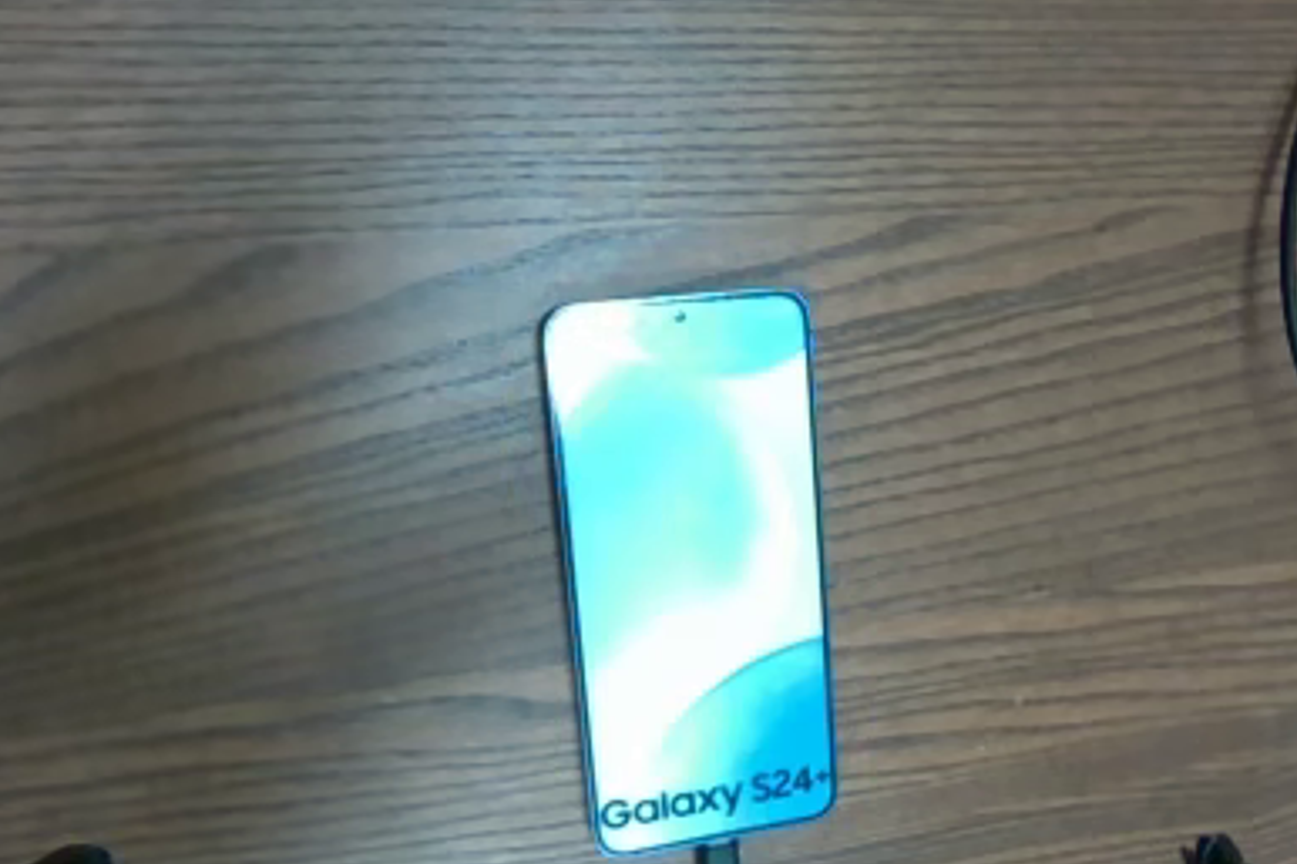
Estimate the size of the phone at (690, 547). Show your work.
Physical span ≈ 15.8 cm
Endpoints: (673, 296), (710, 840)
Span in pixels = sqrt((710 - 673)^2 + (840 - 296)^2) = 545 px
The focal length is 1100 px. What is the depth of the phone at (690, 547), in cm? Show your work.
Distance from the camera = focal length * physical span / span in pixels = 1100 * 15.8 / 545 = 31.9 cm
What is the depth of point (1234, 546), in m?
0.367
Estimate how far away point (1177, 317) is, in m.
0.349
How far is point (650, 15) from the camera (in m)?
0.293
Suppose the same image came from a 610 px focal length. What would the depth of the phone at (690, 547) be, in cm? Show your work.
Distance from the camera = focal length * physical span / span in pixels = 610 * 15.8 / 545 = 17.7 cm
